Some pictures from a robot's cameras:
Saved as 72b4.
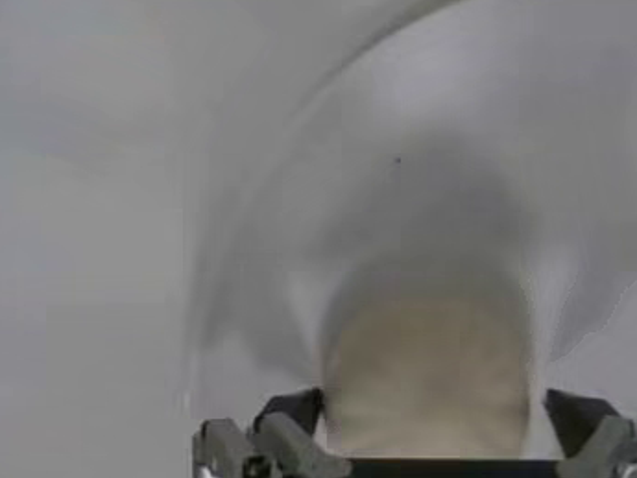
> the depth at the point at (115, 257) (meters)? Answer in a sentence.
Measured from the camera, the point at (115, 257) is 0.254 m away.
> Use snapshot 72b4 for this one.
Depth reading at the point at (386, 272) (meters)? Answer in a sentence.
From the lens, the point at (386, 272) is about 0.240 m away.
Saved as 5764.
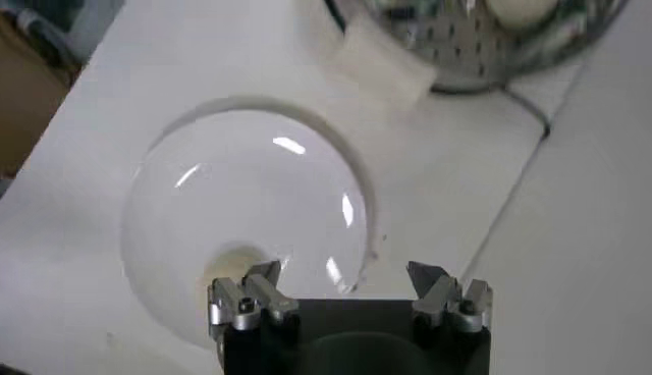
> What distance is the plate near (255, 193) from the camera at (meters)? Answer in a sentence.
Along the camera's viewing axis, the plate near (255, 193) is 0.447 m out.
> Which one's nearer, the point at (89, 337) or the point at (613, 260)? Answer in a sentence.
When the point at (89, 337) and the point at (613, 260) are compared by distance to the camera, the closer is the point at (89, 337).
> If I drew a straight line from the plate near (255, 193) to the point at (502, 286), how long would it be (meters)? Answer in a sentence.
Measured in 3D, the distance from the plate near (255, 193) to the point at (502, 286) is 0.384 m.
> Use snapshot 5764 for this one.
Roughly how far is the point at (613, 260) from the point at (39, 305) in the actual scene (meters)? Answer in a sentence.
The point at (613, 260) and the point at (39, 305) are 0.809 m apart.
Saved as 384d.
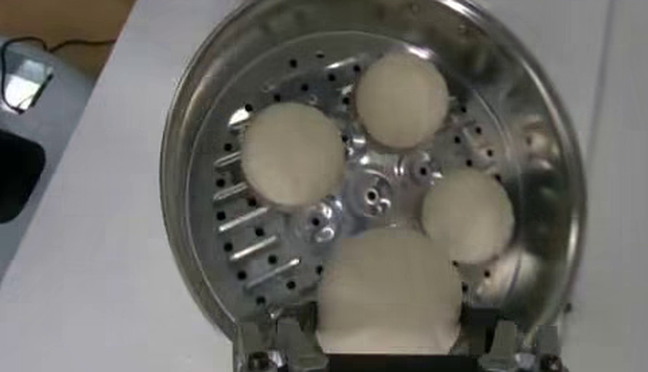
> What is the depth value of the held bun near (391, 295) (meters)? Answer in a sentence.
The depth of the held bun near (391, 295) is 0.219 m.
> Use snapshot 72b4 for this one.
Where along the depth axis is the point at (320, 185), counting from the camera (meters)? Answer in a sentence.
The camera sees the point at (320, 185) at a depth of 0.236 m.
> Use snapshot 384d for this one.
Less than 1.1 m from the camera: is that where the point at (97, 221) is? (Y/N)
Y
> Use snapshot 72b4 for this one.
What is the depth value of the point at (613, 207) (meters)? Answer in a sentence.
The point at (613, 207) appears at a camera distance of 0.235 m.
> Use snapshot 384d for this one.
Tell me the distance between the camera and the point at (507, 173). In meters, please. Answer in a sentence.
The distance from the camera to the point at (507, 173) is 0.354 m.
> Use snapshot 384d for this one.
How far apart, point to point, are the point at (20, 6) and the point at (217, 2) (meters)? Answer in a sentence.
distance from the point at (20, 6) to the point at (217, 2) is roughly 0.943 m
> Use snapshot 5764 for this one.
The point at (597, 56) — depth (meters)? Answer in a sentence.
The distance between the lens and the point at (597, 56) is 0.529 m.
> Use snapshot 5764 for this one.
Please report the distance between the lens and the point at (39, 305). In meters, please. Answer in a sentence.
The scene depth at the point at (39, 305) is 0.407 m.
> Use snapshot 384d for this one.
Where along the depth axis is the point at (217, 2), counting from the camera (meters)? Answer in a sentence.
Relative to the camera, the point at (217, 2) sits at a depth of 0.535 m.
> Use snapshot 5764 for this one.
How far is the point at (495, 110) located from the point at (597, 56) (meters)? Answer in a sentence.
The estimated distance from the point at (597, 56) to the point at (495, 110) is 0.196 m.
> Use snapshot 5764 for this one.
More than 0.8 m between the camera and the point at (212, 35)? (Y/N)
N
